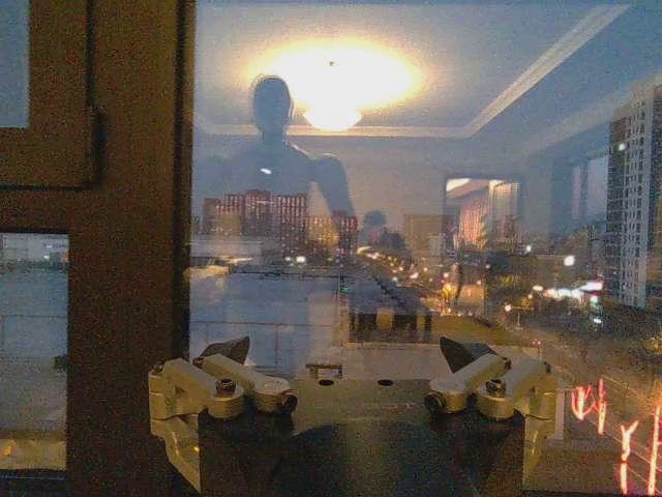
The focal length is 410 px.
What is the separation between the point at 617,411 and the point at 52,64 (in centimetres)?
84.8

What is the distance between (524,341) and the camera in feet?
1.812

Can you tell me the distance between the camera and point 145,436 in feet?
1.655

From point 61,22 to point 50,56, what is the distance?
4.3 centimetres

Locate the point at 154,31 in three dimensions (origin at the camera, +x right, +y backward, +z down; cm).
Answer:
(-20.7, -48.4, -26.6)

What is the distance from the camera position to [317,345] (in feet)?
1.750

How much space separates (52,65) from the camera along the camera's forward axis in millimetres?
483

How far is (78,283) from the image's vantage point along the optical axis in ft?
1.640

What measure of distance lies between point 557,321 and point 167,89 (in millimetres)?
591

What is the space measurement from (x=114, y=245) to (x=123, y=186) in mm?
74

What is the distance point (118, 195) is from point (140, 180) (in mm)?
32

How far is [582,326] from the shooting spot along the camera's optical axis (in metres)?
0.544

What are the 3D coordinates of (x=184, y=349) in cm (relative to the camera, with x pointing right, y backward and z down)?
(-18.1, -51.6, 12.6)

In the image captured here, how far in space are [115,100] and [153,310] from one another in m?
0.259

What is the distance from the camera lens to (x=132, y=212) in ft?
1.622

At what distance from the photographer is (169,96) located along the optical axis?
488 mm

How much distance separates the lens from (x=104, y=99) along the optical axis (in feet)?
1.599

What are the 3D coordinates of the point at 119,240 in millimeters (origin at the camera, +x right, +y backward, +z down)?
(-255, -496, -13)
